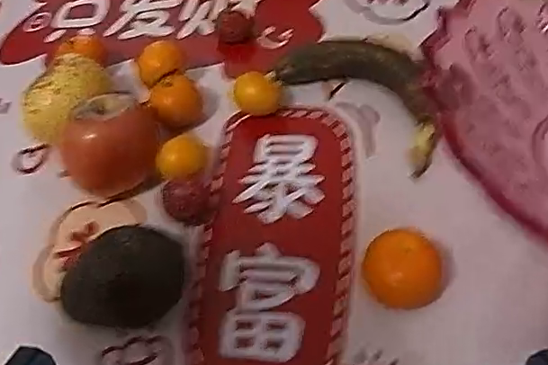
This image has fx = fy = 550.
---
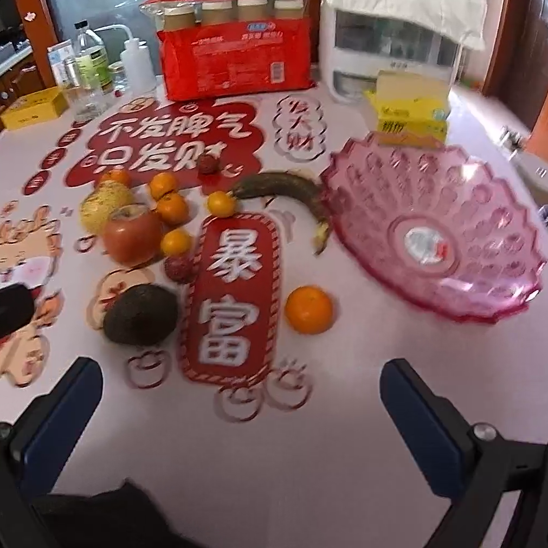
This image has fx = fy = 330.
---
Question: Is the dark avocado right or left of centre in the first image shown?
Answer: left

